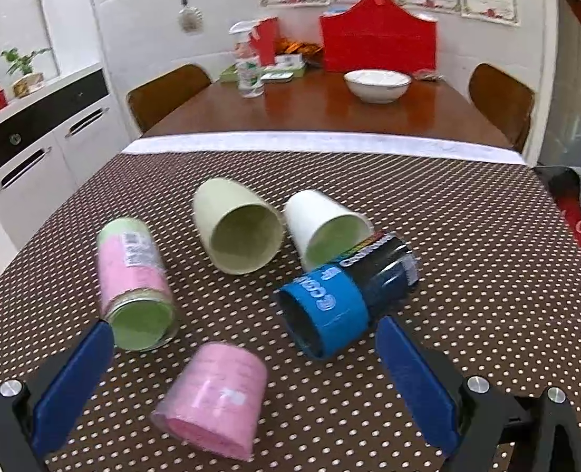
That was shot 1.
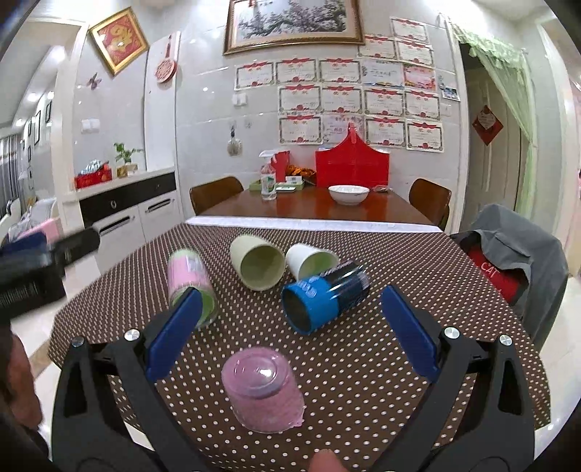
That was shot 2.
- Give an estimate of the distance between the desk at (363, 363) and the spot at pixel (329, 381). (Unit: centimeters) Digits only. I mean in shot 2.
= 4.8
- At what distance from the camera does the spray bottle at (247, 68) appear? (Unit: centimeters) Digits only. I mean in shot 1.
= 80.6
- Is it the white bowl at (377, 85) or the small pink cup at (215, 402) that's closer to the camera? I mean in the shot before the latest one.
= small pink cup
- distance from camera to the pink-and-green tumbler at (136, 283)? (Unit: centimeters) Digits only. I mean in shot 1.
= 25.0
